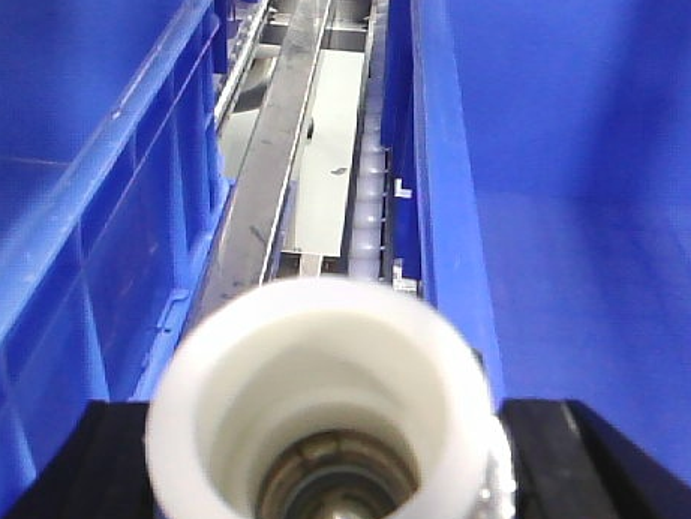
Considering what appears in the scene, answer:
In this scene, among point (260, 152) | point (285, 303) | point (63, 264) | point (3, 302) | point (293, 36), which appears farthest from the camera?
point (293, 36)

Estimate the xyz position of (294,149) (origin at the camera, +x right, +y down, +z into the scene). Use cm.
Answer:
(-4.0, -8.7, 57.8)

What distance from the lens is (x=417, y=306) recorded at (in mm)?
99

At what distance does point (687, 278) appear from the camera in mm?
492

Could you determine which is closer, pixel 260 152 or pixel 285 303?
pixel 285 303

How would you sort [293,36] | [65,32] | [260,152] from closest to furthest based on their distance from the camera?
[65,32], [260,152], [293,36]

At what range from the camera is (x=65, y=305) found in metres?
0.261

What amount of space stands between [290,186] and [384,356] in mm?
449

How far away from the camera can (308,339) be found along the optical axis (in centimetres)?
10.1

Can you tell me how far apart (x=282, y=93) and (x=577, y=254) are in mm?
305

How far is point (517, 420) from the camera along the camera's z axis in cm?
10.0

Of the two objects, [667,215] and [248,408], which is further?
[667,215]

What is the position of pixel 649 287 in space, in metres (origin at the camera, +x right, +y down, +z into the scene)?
(0.196, 0.018, 0.483)

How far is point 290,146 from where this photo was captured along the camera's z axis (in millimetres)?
579

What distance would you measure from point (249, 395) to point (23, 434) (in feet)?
0.537

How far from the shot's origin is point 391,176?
1.800 feet

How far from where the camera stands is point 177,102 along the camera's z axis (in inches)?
15.30

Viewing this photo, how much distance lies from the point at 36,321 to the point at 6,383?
0.026 m

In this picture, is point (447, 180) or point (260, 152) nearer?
point (447, 180)

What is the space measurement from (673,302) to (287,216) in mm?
260

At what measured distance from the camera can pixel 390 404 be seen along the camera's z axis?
10.4 cm

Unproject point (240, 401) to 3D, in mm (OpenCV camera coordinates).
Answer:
(-14, 19, 99)

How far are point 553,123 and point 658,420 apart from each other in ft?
0.684
